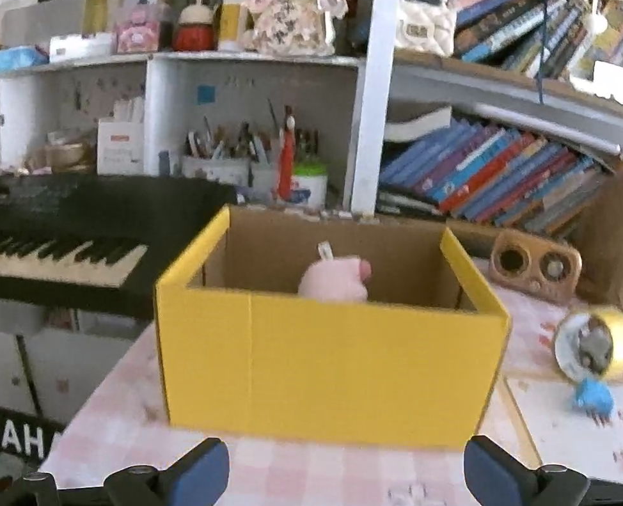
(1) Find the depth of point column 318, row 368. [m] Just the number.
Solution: 0.307
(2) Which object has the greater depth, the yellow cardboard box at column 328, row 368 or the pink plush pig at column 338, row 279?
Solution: pink plush pig
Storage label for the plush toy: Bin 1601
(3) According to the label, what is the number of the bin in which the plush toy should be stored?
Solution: The plush toy should be stored in Bin 1601.
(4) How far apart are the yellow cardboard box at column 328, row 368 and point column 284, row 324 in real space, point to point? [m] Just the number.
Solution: 0.043
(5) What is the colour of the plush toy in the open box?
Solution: The plush toy is pink.
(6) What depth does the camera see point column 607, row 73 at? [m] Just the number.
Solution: 0.698
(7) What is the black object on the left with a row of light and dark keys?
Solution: It is a piano-style musical keyboard.
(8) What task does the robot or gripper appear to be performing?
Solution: It appears to be placing a plush toy into a box or taking it out of the box.
